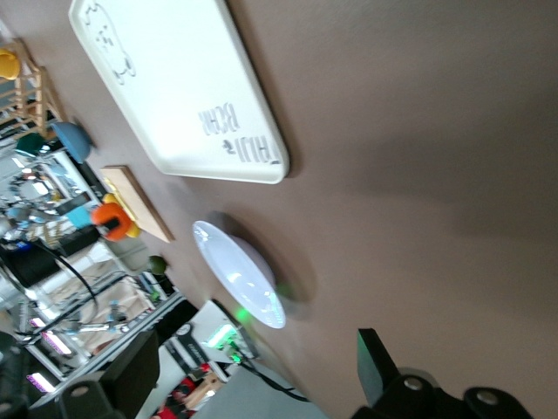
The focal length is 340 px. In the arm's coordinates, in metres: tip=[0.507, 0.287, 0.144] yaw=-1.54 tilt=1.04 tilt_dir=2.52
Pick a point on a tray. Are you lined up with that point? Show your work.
Tray: at (174, 87)
Going straight down, the gripper lands at: (415, 185)
Offset right in the image ≈ -0.301 m
Offset up in the image ≈ -0.048 m (measured in the arm's xy plane; from this camera angle, the point appears above the landing spot)
Image right, in the arm's axes = (cos(yaw), sin(yaw)) = (cos(-1.54), sin(-1.54)) = (0.031, -1.000)
Image up, in the arm's axes = (-sin(yaw), cos(yaw)) = (1.000, 0.031)
Move = offset right × image right + offset up × image up = -0.301 × (0.031, -1.000) + (-0.048) × (1.000, 0.031) = (-0.057, 0.300) m
New position = tip + move = (0.507, 0.287) + (-0.057, 0.300) = (0.450, 0.587) m
Distance to move = √((-0.057)² + 0.300²) = 0.305 m
Lined up (within 0.02 m)? 0.305 ≥ 0.02, so no
